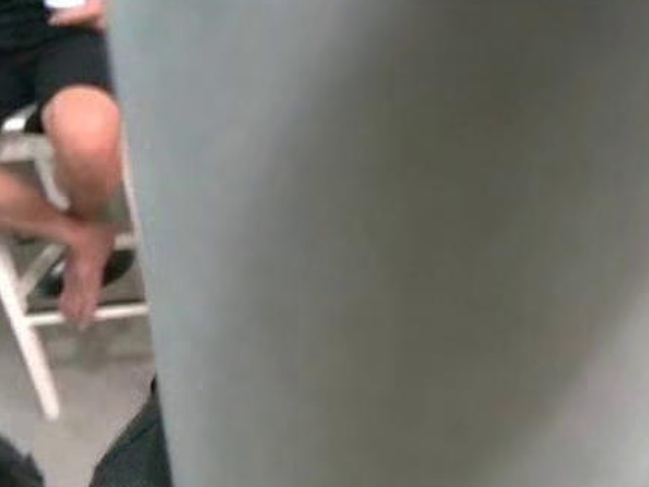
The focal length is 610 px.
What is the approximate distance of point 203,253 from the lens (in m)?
0.051

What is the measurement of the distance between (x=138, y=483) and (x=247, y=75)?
1.88 inches

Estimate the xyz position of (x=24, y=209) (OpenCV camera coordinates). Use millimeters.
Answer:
(-491, -55, 982)

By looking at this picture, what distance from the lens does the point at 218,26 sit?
44 millimetres

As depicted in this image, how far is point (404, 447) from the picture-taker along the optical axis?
0.051 meters

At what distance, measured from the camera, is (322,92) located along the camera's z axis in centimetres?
4.3

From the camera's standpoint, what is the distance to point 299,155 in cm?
4.5

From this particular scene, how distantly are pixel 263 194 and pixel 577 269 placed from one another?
2.4cm

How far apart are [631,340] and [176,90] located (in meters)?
0.040

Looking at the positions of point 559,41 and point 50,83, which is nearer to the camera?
point 559,41

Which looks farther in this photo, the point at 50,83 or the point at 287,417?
the point at 50,83

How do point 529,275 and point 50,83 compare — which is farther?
point 50,83

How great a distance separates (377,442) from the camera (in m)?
0.051

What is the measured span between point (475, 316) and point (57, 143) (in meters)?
0.988

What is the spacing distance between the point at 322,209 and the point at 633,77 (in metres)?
0.023

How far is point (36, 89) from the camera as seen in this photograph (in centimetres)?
98.5

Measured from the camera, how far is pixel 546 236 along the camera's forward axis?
0.146 feet

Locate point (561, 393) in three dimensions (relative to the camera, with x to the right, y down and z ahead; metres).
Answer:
(0.019, 0.012, 0.049)

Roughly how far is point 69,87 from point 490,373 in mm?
1009

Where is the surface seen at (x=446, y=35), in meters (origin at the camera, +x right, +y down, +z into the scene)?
(0.008, -0.013, 0.041)

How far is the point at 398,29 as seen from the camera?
0.134 feet
